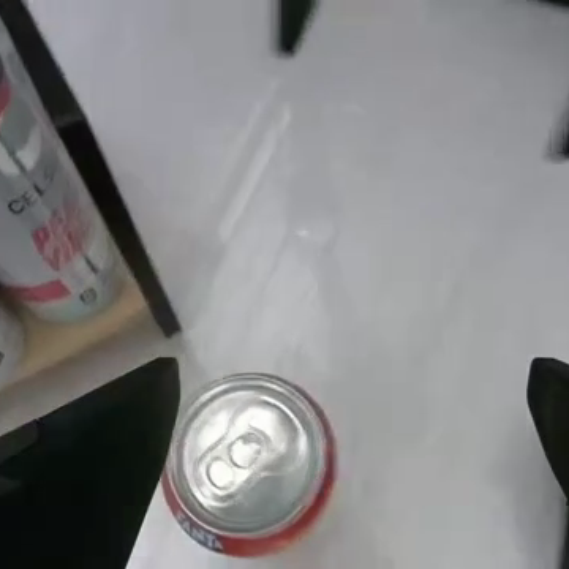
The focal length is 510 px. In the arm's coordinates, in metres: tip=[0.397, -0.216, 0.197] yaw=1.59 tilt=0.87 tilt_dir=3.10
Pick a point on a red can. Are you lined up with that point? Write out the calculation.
Red can: at (248, 484)
Spot straight below the gripper: (318, 454)
Error right in the picture ~ -0.023 m
Error up in the picture ~ -0.011 m
Picture right, in the arm's axes = (cos(yaw), sin(yaw)) = (cos(1.59), sin(1.59)) = (-0.019, 1.000)
Picture up, in the arm's axes = (-sin(yaw), cos(yaw)) = (-1.000, -0.019)
Move = error right * picture right + error up * picture up = -0.023 * (-0.019, 1.000) + (-0.011) * (-1.000, -0.019) = (0.011, -0.023) m
Target = tip + move = (0.397, -0.216) + (0.011, -0.023) = (0.408, -0.239) m
Distance to move = sqrt(0.011**2 + (-0.023)**2) = 0.025 m
Lined up (within 0.02 m)? 0.025 >= 0.02, so no
